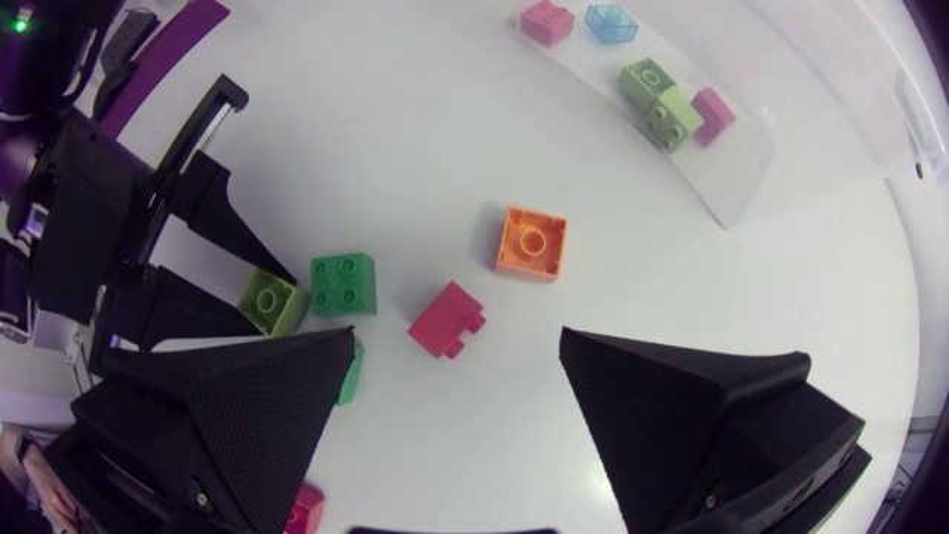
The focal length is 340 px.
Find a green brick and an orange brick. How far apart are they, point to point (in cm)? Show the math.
Green brick: pixel (344, 273), depth ≈ 16.5 cm
Orange brick: pixel (536, 230), depth ≈ 16.6 cm
Difference in the image plane ≈ 9.9 cm
Depth difference = 16.6 - 16.5 = 0.1 cm
Distance = sqrt(difference in the image plane^2 + depth difference^2) = sqrt(9.9^2 + 0.1^2) = 9.9 cm
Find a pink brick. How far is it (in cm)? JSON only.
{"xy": [709, 106], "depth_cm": 17.0}
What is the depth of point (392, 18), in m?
0.247
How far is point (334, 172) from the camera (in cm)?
20.6
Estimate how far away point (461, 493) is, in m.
0.152
